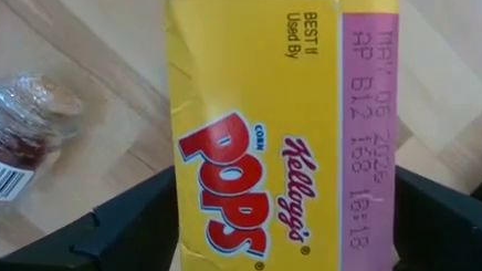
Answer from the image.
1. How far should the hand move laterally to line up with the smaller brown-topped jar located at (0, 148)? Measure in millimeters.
left 117 millimeters
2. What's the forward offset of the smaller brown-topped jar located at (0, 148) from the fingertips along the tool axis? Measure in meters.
0.039 meters
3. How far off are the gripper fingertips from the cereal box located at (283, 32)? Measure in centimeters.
5.9 centimeters
